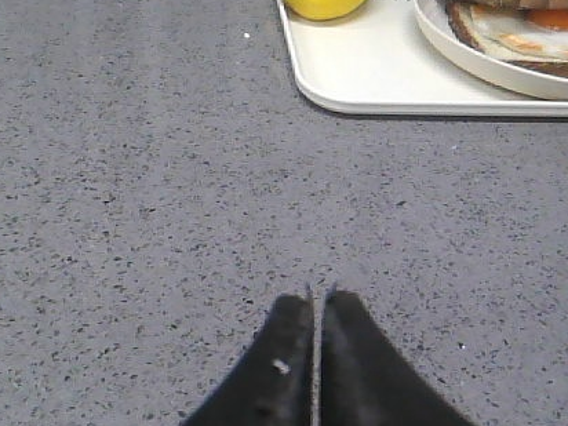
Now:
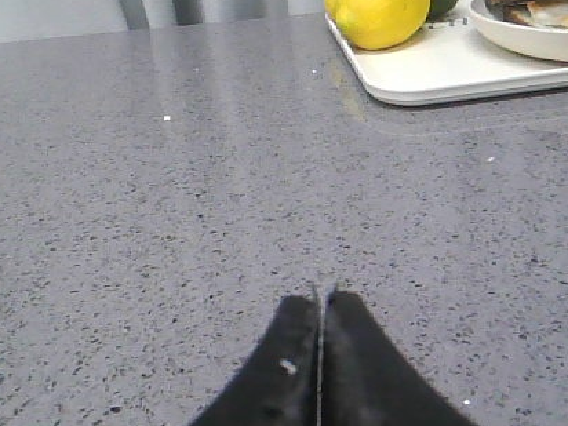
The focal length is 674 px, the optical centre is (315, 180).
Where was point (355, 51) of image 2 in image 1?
[292, 20]
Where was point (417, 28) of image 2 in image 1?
[359, 3]
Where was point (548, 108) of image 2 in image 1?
[467, 142]
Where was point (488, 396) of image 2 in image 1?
out of view
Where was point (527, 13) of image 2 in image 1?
[469, 15]
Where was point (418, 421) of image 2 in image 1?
on the gripper
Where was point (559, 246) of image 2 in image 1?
[446, 335]
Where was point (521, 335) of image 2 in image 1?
out of view
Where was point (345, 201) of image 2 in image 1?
[256, 239]
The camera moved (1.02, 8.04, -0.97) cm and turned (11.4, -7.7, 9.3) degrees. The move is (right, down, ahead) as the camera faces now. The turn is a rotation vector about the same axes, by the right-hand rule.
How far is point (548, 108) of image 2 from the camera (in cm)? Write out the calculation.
Same point in image 1: (467, 142)
Lens distortion: small
Without the rotation = (467, 142) rotated by (-11.4, 7.7, -9.3) degrees = (569, 245)
Parallax in y = 245 - 108 = 137 px
Pixels from centre = 245 - 180 = 65 px
Depth = (focal length × move down - pixels from centre × move ahead) / parallax = (674 × 8.04 - 65 × (-0.97)) / 137 = (5418.96 - (-63.05)) / 137 = 5482.01 / 137 = 40.0 cm
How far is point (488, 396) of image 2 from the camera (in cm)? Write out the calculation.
Same point in image 1: out of view, so can't triangulate
Depth by eye ≈ 20.1 cm
